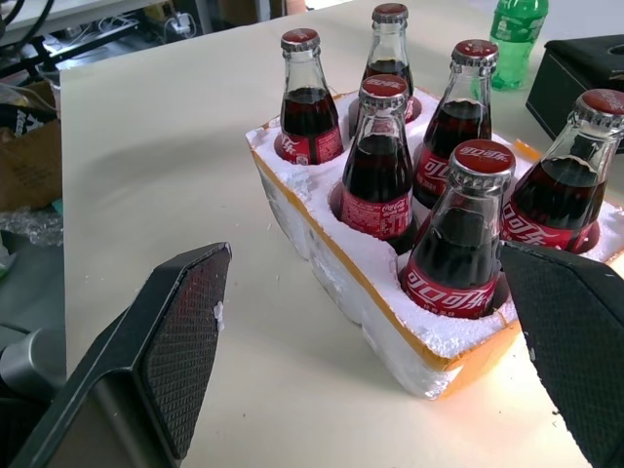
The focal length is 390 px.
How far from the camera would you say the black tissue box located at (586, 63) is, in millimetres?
around 404 millimetres

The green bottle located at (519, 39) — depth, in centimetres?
around 49.8 centimetres

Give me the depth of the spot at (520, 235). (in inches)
around 9.4 inches

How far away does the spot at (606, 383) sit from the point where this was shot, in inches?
around 2.5 inches

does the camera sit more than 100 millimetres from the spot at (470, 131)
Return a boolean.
true

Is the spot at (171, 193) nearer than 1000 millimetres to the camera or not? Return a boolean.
true

